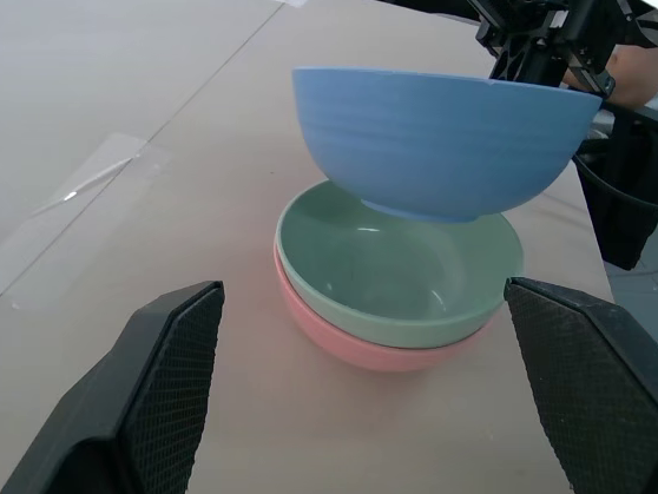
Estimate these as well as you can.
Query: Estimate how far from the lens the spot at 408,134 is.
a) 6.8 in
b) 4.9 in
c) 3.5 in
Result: a) 6.8 in
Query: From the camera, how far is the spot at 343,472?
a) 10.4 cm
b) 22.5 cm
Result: b) 22.5 cm
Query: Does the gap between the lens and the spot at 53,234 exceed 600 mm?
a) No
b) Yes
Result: a) No
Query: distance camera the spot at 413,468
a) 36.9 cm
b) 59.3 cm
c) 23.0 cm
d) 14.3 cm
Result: c) 23.0 cm
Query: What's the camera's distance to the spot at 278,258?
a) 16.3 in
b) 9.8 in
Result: b) 9.8 in
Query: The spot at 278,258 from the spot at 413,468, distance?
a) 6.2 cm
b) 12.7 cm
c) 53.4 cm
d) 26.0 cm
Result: b) 12.7 cm
